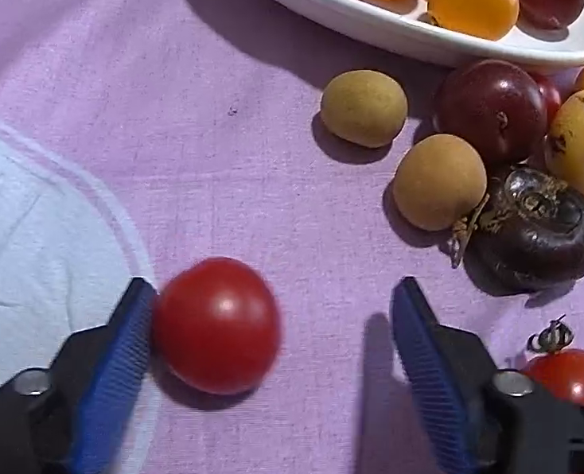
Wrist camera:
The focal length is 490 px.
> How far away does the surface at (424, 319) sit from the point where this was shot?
10.3 centimetres
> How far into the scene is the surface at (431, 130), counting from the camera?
17.5 centimetres
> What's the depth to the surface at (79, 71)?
16.6 centimetres
